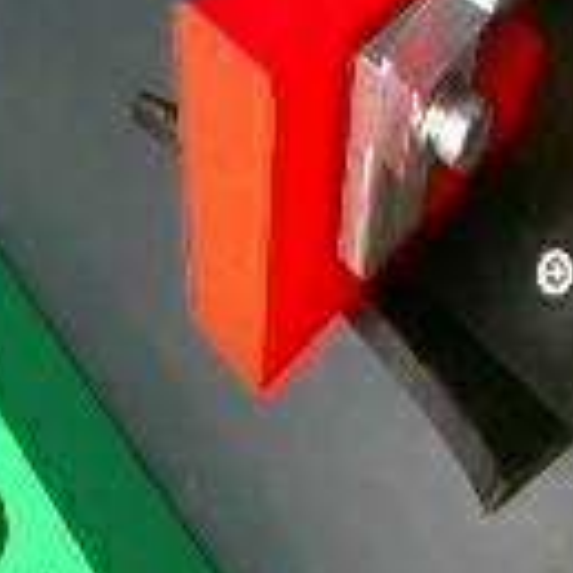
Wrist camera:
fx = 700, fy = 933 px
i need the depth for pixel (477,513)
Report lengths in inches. 8.3
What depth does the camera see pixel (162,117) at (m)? 0.187
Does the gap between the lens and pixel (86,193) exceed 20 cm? yes
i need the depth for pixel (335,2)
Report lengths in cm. 12.1
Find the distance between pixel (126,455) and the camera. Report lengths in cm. 28.1
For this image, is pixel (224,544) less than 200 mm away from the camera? no
